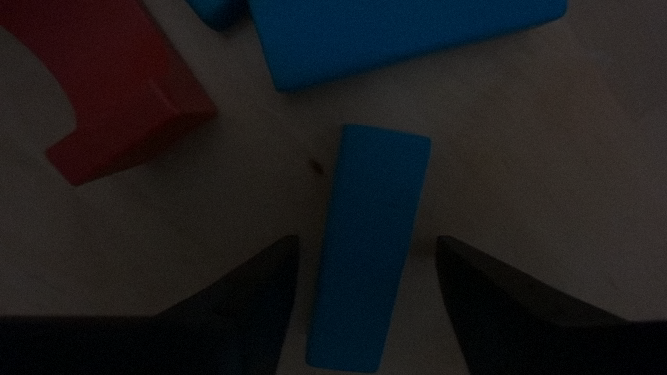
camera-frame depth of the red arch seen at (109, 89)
~7.9 cm
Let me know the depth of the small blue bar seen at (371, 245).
~9.6 cm
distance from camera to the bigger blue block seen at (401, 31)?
~8.2 cm
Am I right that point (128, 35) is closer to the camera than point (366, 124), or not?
yes
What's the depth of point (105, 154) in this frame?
~7.0 cm
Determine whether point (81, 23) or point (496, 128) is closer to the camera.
point (81, 23)
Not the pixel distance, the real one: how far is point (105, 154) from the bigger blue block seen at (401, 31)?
~7.2 cm
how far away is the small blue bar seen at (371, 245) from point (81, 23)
~8.7 cm
